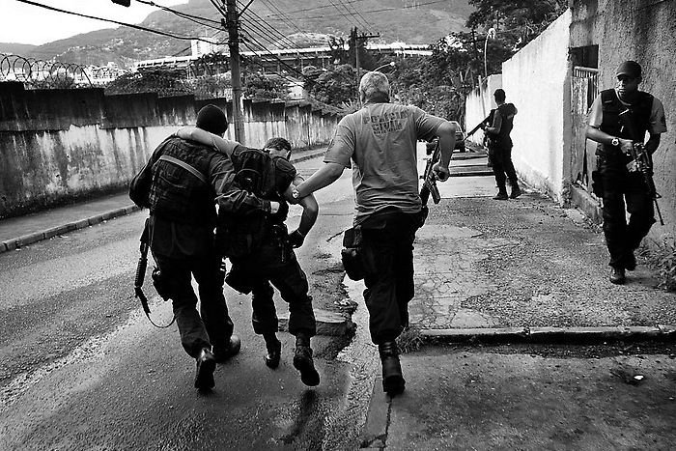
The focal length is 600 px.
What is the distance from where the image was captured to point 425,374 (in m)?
3.83

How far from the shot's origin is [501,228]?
8328mm

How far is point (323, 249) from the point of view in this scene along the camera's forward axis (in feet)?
25.9

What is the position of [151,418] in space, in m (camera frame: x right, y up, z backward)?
(-1.09, -1.13, -3.54)

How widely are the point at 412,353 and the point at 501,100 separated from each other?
747 centimetres

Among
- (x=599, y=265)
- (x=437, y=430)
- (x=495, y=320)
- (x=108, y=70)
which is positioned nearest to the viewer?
(x=437, y=430)

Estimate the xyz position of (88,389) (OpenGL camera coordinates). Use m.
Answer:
(-1.65, -1.09, -4.00)

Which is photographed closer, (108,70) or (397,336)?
(397,336)

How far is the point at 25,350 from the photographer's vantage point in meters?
4.80

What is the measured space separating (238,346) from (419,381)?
1.46 m

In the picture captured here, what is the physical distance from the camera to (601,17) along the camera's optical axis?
773 cm

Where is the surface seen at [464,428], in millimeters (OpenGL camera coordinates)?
(654, -1052, -3135)

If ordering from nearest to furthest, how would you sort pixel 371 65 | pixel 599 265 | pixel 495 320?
1. pixel 495 320
2. pixel 599 265
3. pixel 371 65

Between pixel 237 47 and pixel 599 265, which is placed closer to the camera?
pixel 599 265

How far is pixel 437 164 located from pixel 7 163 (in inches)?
421

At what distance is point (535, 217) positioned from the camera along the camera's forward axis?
8969 millimetres

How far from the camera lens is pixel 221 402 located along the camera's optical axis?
371 cm

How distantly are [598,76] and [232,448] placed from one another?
276 inches

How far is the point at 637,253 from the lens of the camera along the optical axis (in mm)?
6223

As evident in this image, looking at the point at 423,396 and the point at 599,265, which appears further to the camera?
the point at 599,265

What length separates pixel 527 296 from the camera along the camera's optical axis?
16.7 ft

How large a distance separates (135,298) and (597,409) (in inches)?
177

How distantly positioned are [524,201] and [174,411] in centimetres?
844
